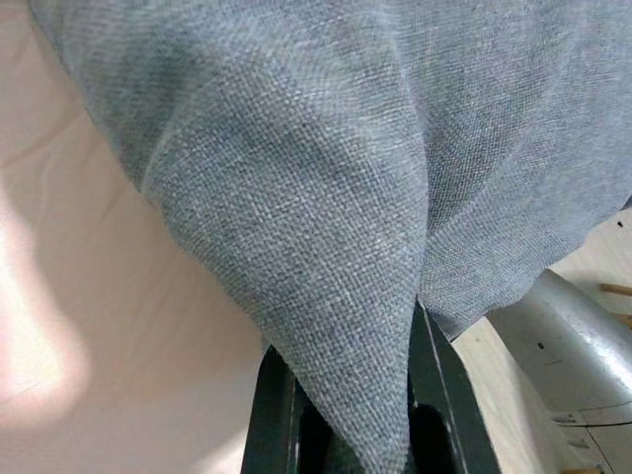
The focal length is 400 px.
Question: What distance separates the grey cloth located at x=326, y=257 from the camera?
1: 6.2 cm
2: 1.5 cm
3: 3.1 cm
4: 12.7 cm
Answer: 1: 6.2 cm

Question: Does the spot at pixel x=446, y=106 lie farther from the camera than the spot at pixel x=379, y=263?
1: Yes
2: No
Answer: 1: Yes

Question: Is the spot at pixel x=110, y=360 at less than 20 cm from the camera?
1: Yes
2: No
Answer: 1: Yes

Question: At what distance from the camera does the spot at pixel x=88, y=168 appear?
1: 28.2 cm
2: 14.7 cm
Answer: 2: 14.7 cm

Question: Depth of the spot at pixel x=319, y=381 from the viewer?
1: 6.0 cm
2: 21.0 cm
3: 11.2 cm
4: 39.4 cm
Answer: 1: 6.0 cm

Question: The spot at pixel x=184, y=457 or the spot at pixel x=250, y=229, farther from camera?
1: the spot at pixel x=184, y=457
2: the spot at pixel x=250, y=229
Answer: 1: the spot at pixel x=184, y=457

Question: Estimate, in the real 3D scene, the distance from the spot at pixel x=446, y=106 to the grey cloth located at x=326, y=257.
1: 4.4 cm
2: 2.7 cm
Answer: 1: 4.4 cm

